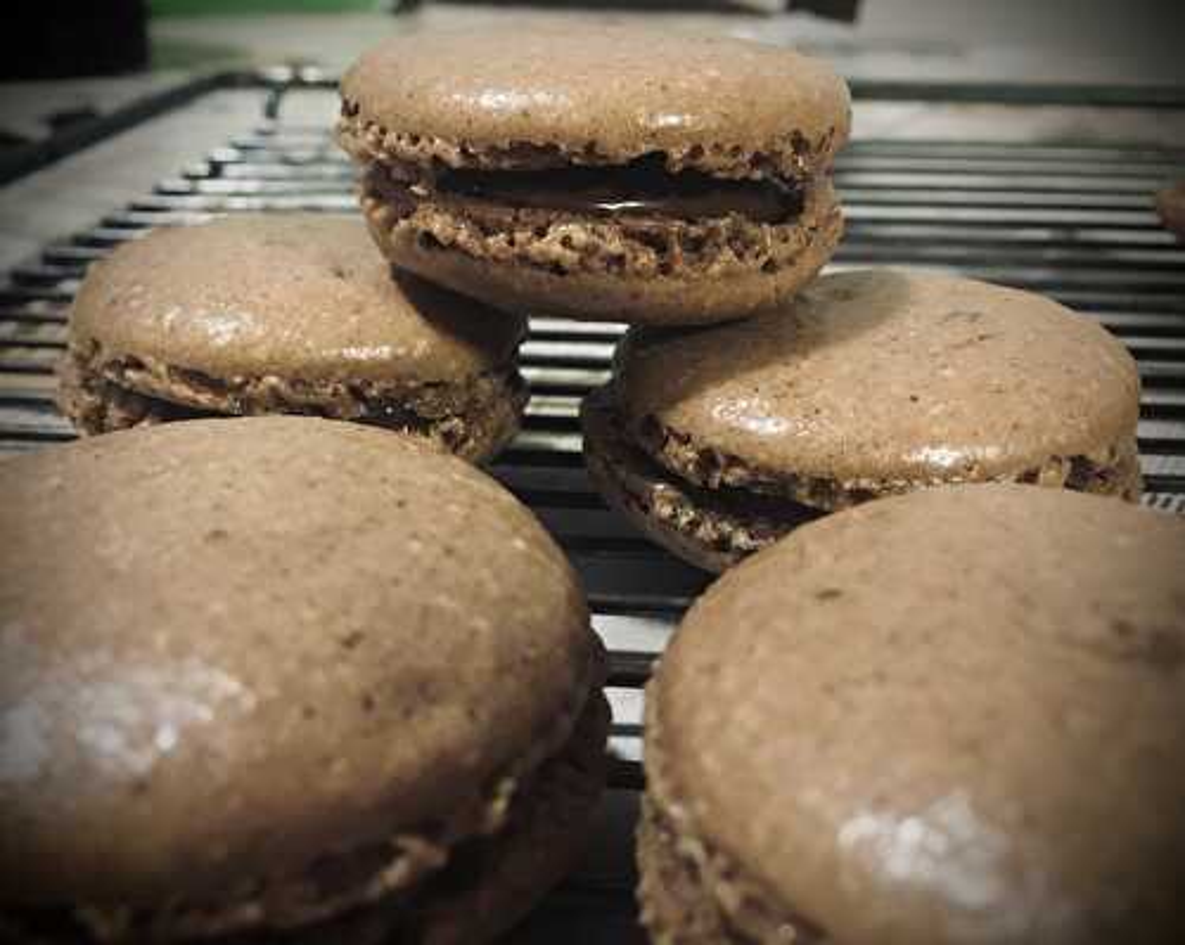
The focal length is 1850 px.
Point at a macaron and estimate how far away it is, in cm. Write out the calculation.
Position in the image: (859, 408)
Edges: (588, 446), (1134, 370)
Size in pixels = √((1134 − 588)² + (446 − 370)²) = 551 px
Physical size ≈ 4.8 cm
Distance from the camera = focal length × physical size / size in pixels = 1850 × 4.8 / 551 = 16.1 cm
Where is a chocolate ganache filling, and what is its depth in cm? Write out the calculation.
Position in the image: (631, 193)
Edges: (437, 183), (802, 202)
Size in pixels = √((802 − 437)² + (202 − 183)²) = 365 px
Physical size ≈ 3.1 cm
Distance from the camera = focal length × physical size / size in pixels = 1850 × 3.1 / 365 = 15.7 cm
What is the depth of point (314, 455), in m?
0.142
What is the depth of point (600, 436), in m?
0.174
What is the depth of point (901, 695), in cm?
11.9
